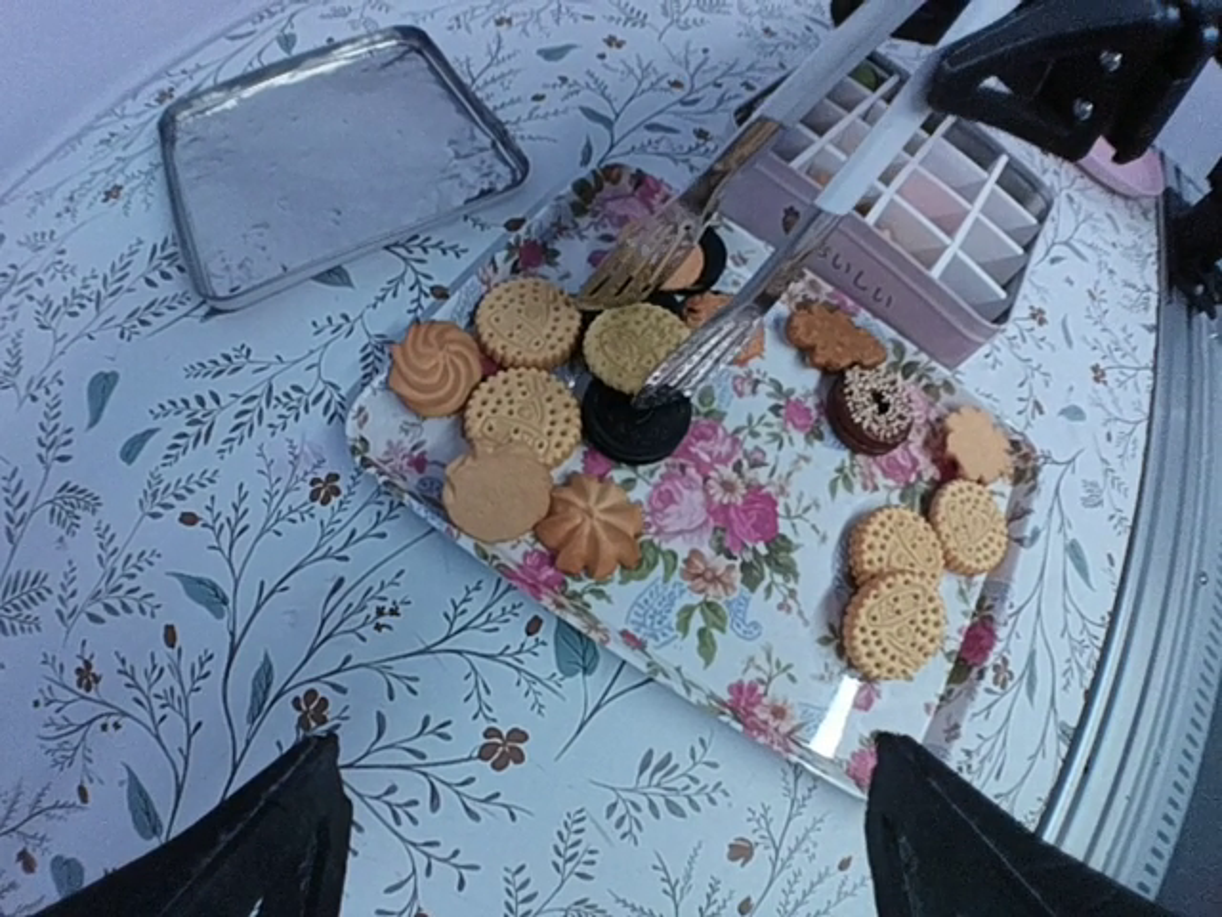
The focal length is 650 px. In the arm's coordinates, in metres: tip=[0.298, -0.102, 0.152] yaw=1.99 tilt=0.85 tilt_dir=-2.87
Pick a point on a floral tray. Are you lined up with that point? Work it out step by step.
Floral tray: pixel (732, 602)
Where the gripper would land if it went straight down: (544, 734)
Offset right in the picture ≈ 0.076 m
Offset up in the picture ≈ 0.053 m
Picture right, in the arm's axes = (cos(yaw), sin(yaw)) = (cos(1.99), sin(1.99)) = (-0.407, 0.913)
Picture up, in the arm's axes = (-sin(yaw), cos(yaw)) = (-0.913, -0.407)
Move = offset right · picture right + offset up · picture up = 0.076 · (-0.407, 0.913) + 0.053 · (-0.913, -0.407) = (-0.079, 0.048) m
New position = tip + move = (0.298, -0.102) + (-0.079, 0.048) = (0.219, -0.054) m
Distance to move = √((-0.079)² + 0.048²) = 0.092 m
Lined up (within 0.02 m)? 0.092 ≥ 0.02, so no
